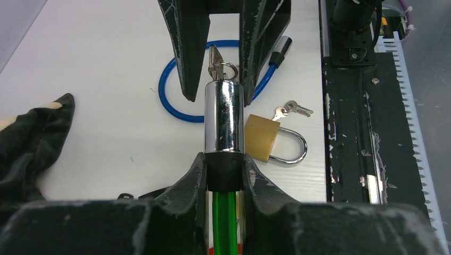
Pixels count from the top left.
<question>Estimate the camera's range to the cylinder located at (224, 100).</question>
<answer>4.7in</answer>
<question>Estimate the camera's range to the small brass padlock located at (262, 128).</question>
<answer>13.9in</answer>
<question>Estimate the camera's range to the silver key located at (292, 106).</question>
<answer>14.9in</answer>
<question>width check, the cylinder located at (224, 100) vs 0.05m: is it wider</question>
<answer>No</answer>
